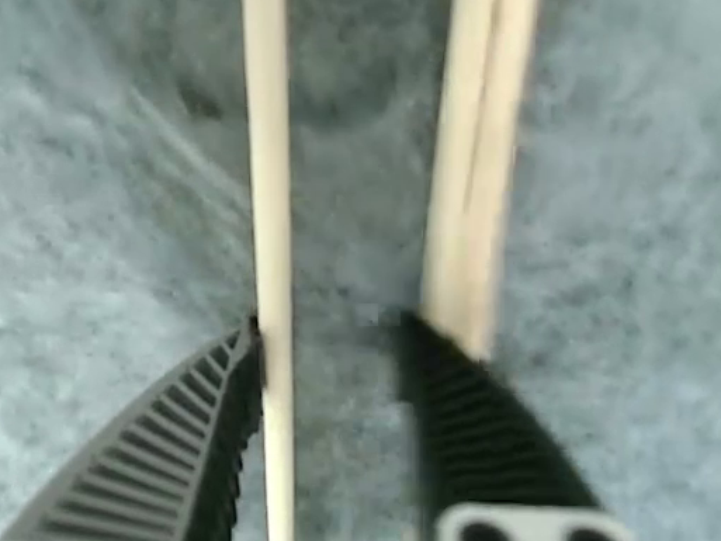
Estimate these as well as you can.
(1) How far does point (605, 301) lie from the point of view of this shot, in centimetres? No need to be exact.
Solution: The depth is 12 cm.
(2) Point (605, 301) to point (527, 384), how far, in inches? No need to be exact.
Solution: About 1 in, straight-line.
